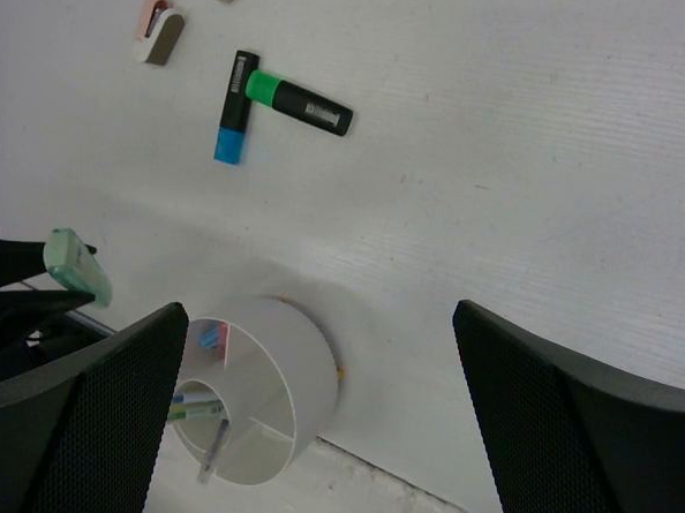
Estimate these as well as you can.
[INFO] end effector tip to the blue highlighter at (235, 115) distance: 32.1 centimeters
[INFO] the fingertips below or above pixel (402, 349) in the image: above
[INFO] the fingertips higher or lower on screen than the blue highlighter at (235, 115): lower
